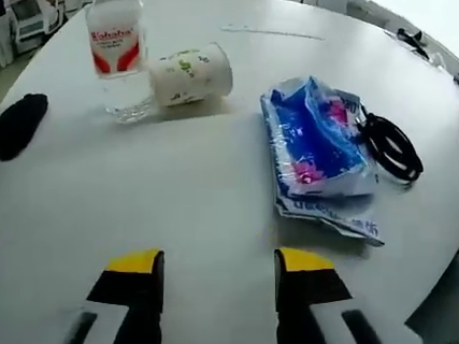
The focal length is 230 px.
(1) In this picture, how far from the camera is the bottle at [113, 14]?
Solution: 14.2 centimeters
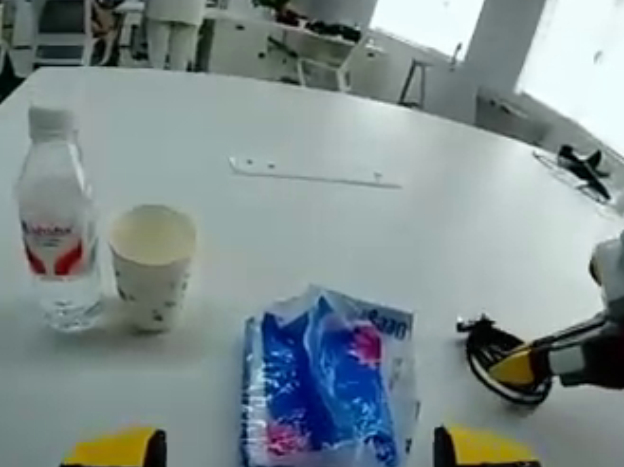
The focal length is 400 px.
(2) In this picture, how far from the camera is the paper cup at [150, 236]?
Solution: 28.8 centimeters
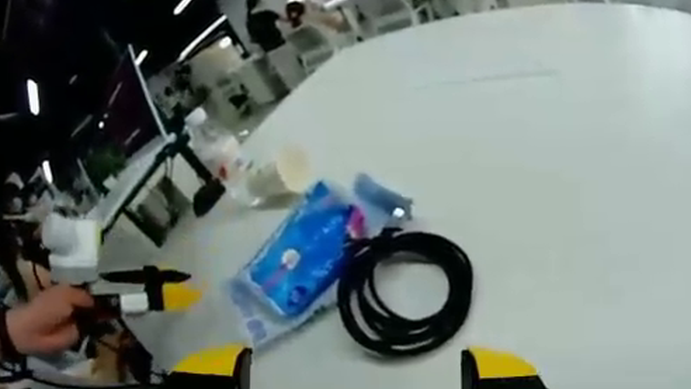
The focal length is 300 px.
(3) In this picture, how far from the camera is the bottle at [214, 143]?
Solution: 39.1 centimeters
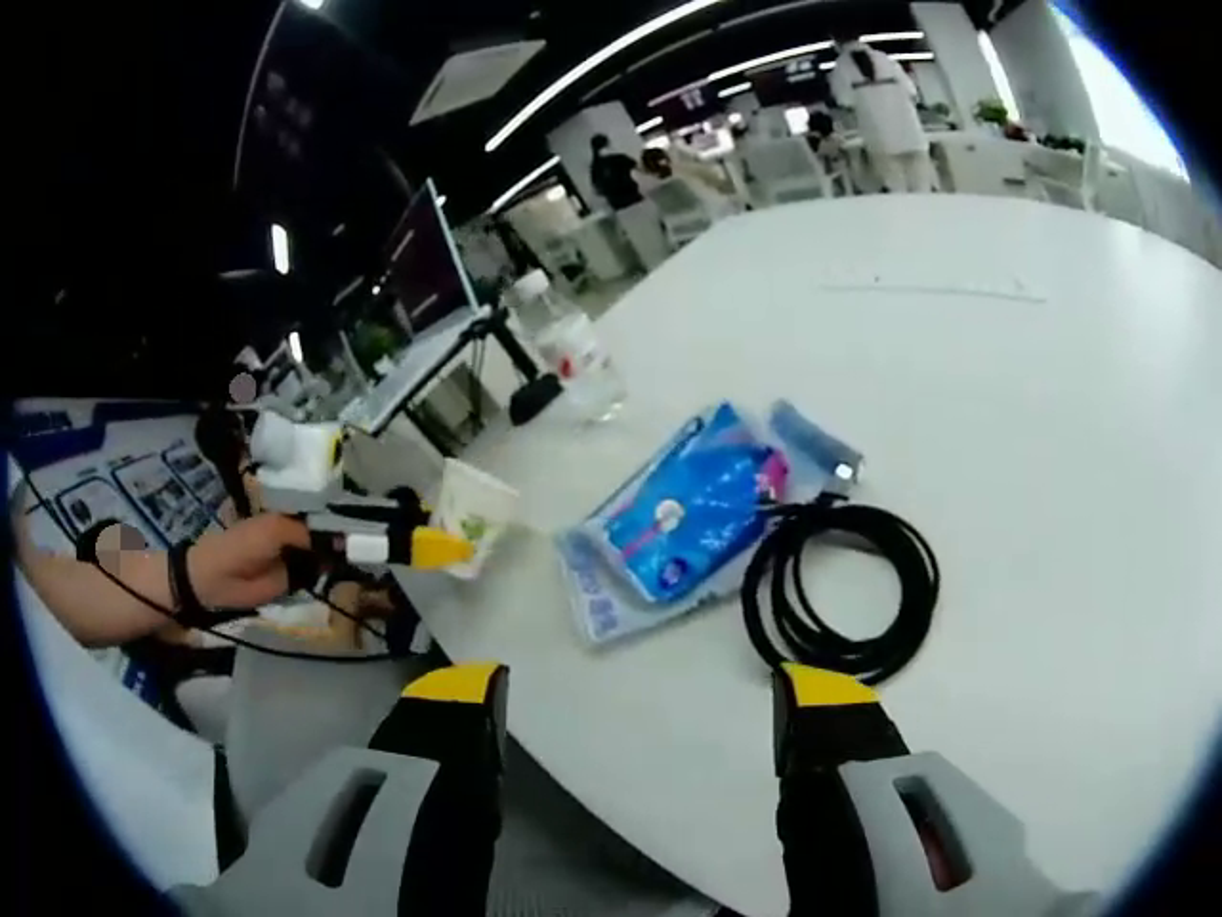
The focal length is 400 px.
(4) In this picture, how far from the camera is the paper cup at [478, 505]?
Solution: 29.3 centimeters
